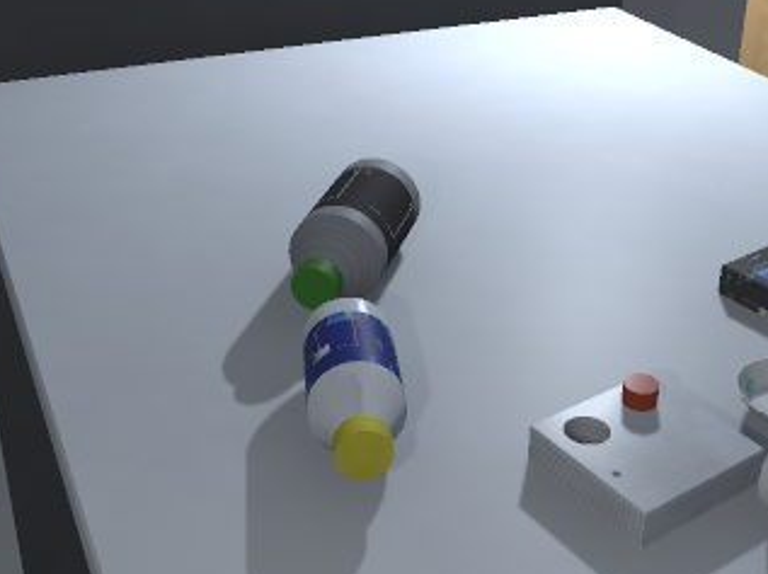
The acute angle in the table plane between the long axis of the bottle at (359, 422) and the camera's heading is 6 deg.
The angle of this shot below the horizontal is 30 deg.
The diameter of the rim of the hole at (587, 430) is 0.025 m.
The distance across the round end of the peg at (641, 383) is 0.019 m.
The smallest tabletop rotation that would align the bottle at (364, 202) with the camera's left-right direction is 73 deg.
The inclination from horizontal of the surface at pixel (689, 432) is 0 deg.
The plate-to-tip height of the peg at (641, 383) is 0.011 m.
